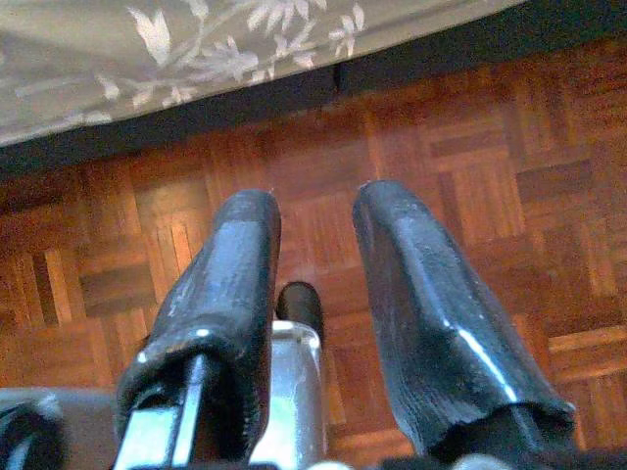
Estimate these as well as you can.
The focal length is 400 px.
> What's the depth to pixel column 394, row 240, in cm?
Close to 7.0 cm.
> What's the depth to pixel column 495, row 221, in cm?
Close to 66.5 cm.
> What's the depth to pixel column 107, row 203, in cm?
Close to 68.5 cm.
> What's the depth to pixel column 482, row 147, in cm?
Close to 65.8 cm.
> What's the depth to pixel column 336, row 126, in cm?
Close to 65.7 cm.
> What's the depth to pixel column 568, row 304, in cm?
Close to 66.7 cm.
